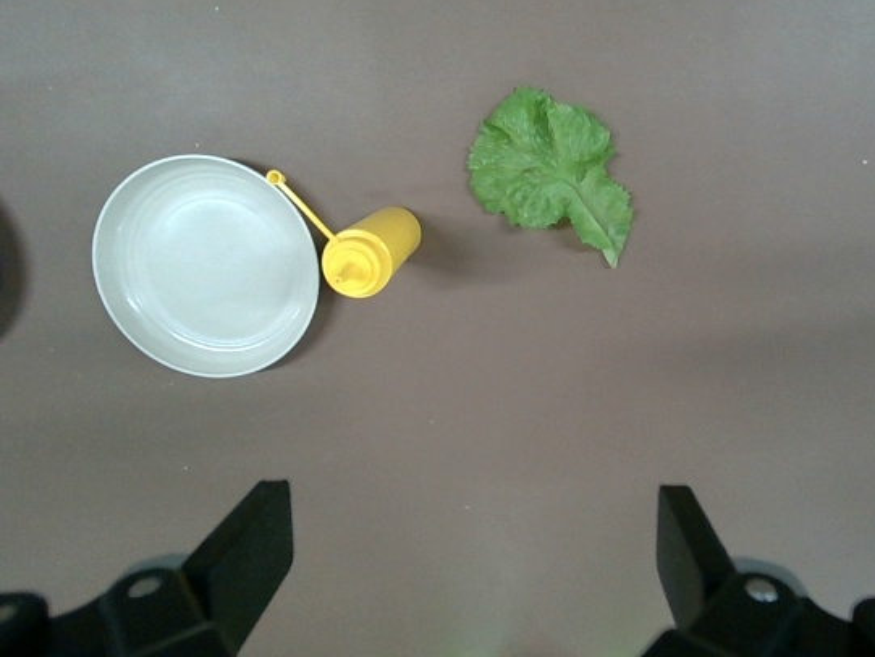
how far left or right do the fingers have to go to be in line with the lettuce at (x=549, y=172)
Looks like 1.5 in to the right.
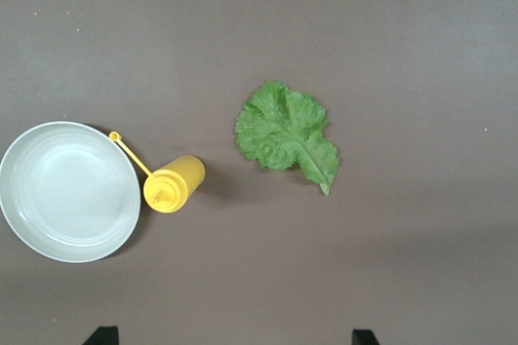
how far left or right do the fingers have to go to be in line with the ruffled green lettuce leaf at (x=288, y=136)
Looks like 1.8 in to the right.
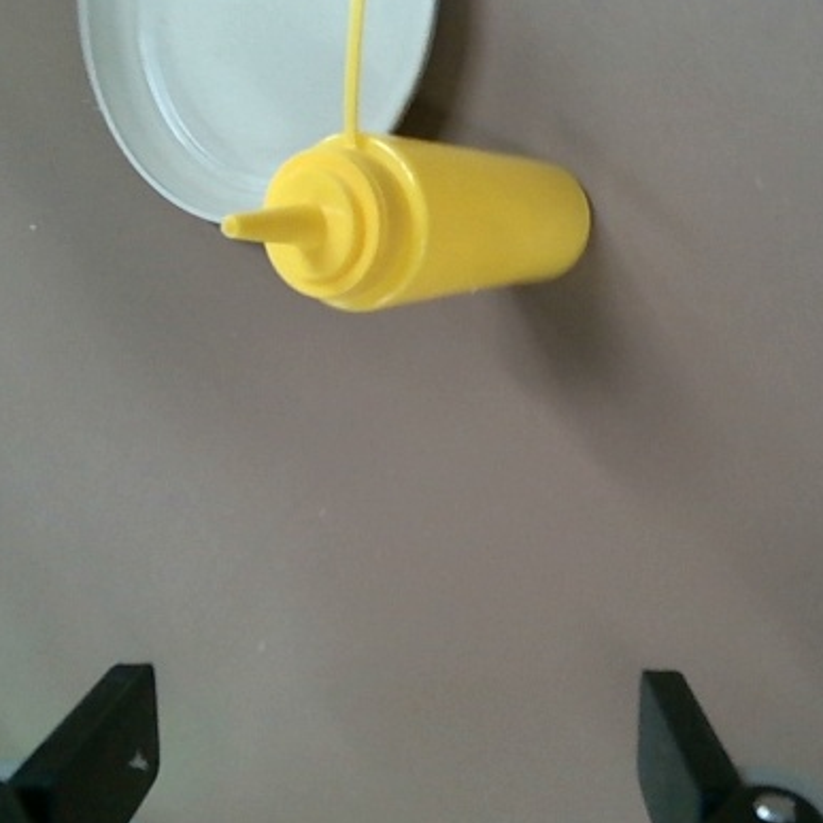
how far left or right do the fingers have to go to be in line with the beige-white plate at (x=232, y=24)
Looks like 3.5 in to the left.
